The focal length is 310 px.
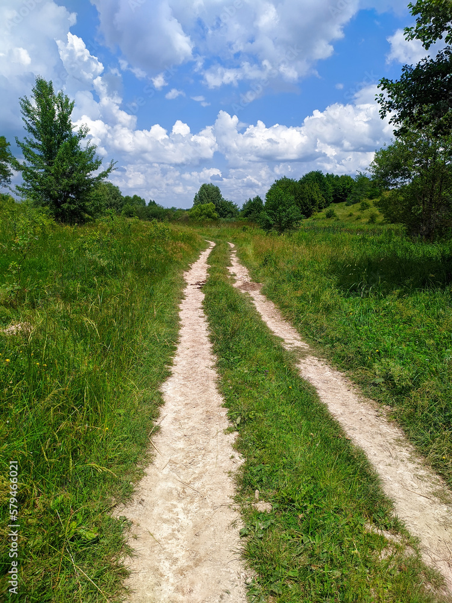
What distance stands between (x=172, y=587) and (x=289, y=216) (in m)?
22.1

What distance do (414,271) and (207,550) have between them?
9.11 m

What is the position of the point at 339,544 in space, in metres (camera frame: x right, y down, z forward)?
(0.92, 1.98, 2.53)

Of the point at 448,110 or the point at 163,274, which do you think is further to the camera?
the point at 163,274

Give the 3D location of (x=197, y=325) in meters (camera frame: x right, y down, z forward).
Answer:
(-0.68, 0.58, 7.37)

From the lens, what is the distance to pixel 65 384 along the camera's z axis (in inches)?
140

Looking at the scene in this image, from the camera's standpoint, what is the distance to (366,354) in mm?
5805

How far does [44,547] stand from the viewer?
2281 mm

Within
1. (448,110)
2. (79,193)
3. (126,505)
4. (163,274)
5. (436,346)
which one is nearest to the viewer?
(126,505)

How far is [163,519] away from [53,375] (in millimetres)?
1964

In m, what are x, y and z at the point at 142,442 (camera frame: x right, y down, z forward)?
(-0.97, 1.64, 3.58)

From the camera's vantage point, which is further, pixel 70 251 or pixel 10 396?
pixel 70 251

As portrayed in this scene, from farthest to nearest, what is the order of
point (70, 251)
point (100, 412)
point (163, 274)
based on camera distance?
point (163, 274)
point (70, 251)
point (100, 412)

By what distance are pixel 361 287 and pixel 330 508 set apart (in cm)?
697

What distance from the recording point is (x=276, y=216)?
22.7 meters

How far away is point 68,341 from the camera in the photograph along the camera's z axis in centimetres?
427

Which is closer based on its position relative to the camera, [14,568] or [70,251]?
[14,568]

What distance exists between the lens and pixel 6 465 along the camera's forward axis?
256 centimetres

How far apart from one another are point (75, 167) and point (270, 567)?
19783 millimetres

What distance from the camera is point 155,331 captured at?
644cm

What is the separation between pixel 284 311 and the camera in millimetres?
8602

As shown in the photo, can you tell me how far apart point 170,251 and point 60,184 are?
8151 millimetres

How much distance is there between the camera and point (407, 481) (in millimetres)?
3424
